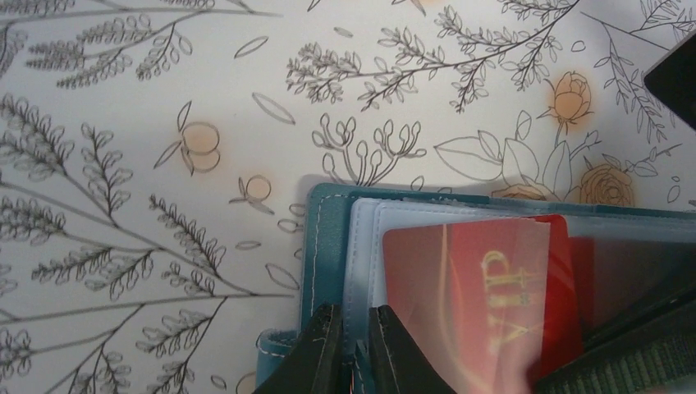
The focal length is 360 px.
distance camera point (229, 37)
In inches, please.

About 3.9 in from the camera.

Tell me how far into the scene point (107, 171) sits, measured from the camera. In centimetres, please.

Roughly 9.0 cm from the viewpoint.

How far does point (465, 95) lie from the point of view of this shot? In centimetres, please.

It's about 11.8 cm away.

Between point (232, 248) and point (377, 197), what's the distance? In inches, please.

It comes to 1.7 in.

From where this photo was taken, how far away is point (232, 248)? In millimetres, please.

Its depth is about 97 mm.

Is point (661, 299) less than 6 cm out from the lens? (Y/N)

N

